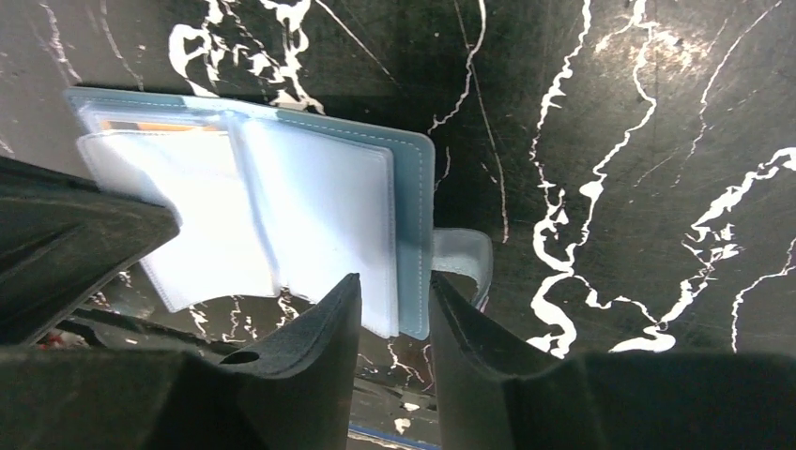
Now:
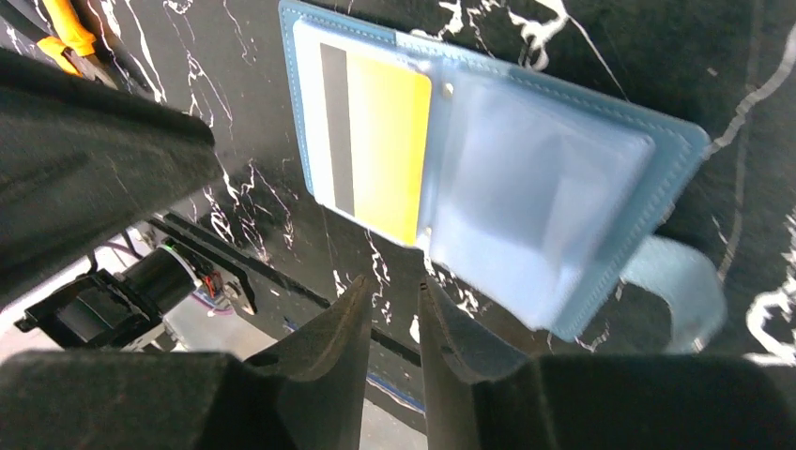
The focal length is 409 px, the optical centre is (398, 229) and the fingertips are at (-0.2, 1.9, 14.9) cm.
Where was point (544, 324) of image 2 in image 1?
[394, 328]
